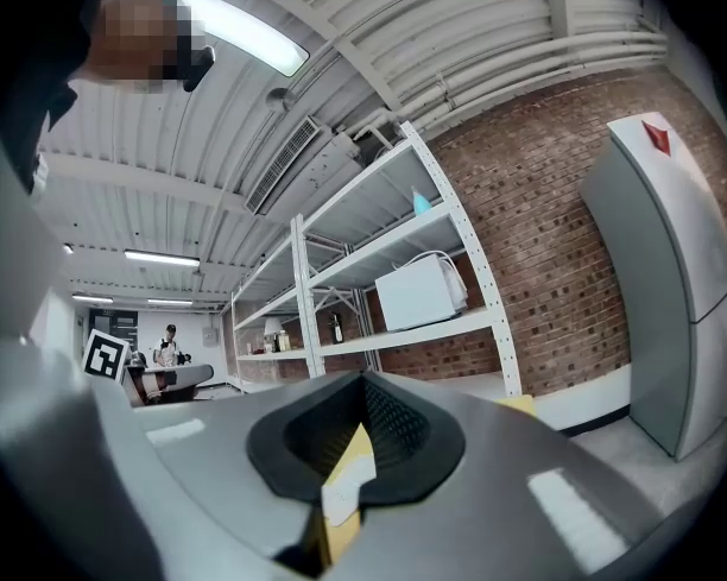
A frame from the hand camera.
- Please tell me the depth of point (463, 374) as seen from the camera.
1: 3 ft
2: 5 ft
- 1: 3 ft
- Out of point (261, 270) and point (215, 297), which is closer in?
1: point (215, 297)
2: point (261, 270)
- 2: point (261, 270)
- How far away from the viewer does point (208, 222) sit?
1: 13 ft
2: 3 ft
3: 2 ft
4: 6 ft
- 4: 6 ft
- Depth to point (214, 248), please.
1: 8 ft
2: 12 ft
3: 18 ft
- 1: 8 ft
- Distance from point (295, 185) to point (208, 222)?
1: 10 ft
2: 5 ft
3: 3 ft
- 2: 5 ft
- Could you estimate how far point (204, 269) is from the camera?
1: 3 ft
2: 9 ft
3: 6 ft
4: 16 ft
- 2: 9 ft
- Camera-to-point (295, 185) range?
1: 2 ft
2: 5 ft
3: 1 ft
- 2: 5 ft
